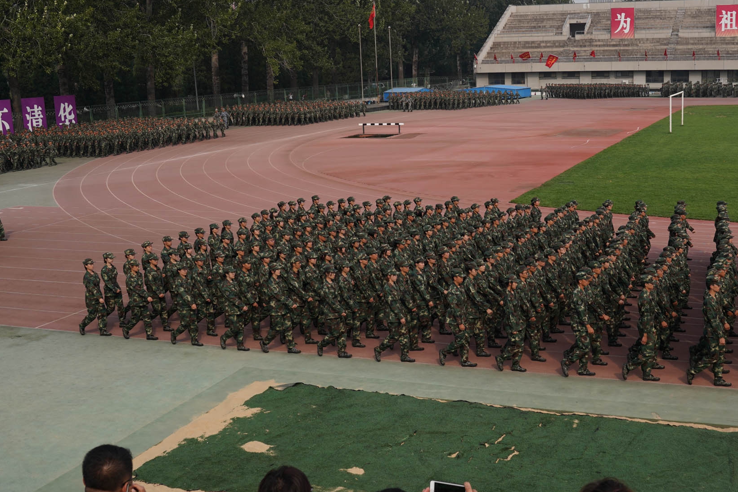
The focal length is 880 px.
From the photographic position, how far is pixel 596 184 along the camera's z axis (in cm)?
2492

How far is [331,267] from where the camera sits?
12783 mm

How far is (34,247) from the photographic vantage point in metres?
20.8

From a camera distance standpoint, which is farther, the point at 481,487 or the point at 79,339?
the point at 79,339

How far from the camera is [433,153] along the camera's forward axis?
3344 centimetres

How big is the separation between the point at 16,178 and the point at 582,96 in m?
40.1

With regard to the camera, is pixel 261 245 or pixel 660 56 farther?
pixel 660 56

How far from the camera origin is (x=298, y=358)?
12.3 meters

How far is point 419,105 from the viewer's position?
55349 millimetres

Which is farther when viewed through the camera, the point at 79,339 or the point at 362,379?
the point at 79,339

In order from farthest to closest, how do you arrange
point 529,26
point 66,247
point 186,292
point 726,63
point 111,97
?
point 529,26
point 726,63
point 111,97
point 66,247
point 186,292

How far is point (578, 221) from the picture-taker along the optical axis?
622 inches

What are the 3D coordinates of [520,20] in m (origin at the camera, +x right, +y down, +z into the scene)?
(13.72, -20.34, 79.55)

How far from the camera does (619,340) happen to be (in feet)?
40.5

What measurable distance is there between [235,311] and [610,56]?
209 ft

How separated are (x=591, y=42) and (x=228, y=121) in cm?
3658

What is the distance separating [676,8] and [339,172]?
2125 inches

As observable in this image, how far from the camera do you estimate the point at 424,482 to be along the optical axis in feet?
25.9

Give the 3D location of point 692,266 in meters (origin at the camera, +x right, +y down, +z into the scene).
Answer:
(6.07, 0.36, 15.97)

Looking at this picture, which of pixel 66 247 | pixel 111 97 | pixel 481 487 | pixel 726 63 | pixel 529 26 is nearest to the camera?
pixel 481 487

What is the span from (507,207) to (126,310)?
35.4 feet

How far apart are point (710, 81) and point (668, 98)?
8.25 meters

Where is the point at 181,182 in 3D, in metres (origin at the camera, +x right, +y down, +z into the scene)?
(-5.95, -2.02, 29.35)
